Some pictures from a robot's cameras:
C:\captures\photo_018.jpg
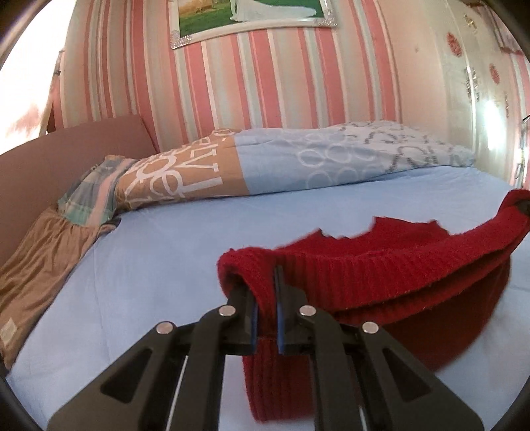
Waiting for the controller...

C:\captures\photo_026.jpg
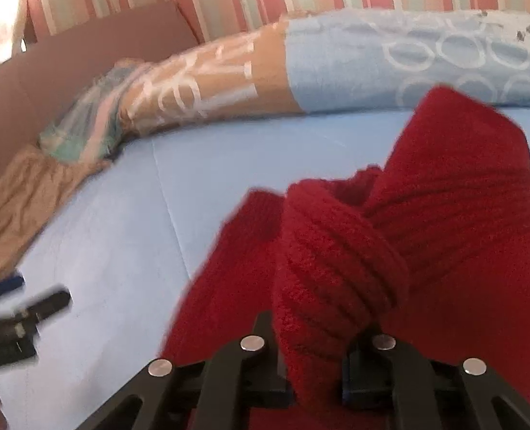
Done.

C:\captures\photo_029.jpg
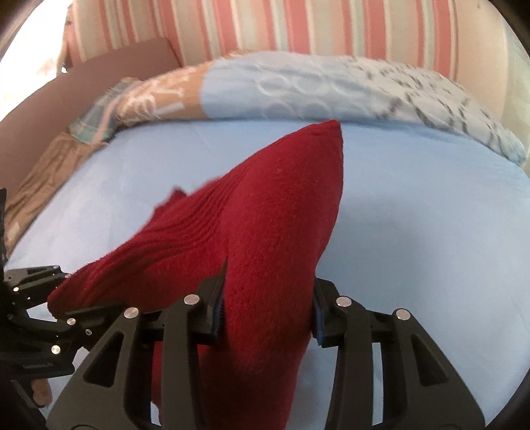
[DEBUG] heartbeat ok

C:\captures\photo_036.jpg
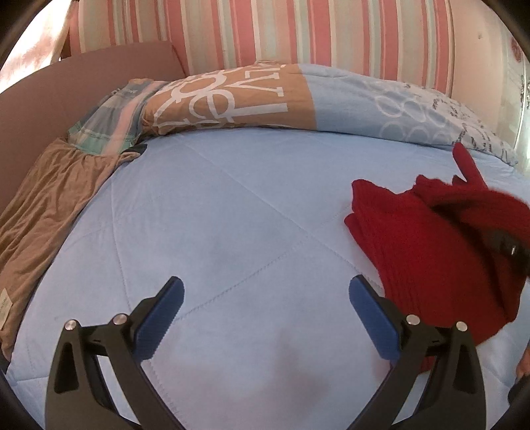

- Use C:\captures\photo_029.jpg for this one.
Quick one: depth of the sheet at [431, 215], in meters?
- Approximately 0.238 metres
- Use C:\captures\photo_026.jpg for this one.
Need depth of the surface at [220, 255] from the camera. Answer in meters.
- Approximately 0.262 metres
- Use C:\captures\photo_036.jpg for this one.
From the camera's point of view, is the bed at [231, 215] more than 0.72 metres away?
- No
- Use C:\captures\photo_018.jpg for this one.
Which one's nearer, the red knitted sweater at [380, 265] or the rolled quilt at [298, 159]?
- The red knitted sweater
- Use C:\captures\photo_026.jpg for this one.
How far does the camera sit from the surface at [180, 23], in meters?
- Approximately 1.386 metres
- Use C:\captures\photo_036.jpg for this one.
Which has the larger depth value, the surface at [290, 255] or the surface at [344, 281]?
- The surface at [290, 255]
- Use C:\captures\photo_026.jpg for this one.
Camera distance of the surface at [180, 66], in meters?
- Approximately 0.678 metres
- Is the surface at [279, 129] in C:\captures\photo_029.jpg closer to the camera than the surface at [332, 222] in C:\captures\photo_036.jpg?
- No
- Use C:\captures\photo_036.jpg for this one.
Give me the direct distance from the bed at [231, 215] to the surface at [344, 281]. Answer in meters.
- Approximately 0.180 metres
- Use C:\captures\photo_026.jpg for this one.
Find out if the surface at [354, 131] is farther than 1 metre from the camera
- No
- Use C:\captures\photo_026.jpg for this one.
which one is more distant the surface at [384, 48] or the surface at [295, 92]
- The surface at [295, 92]
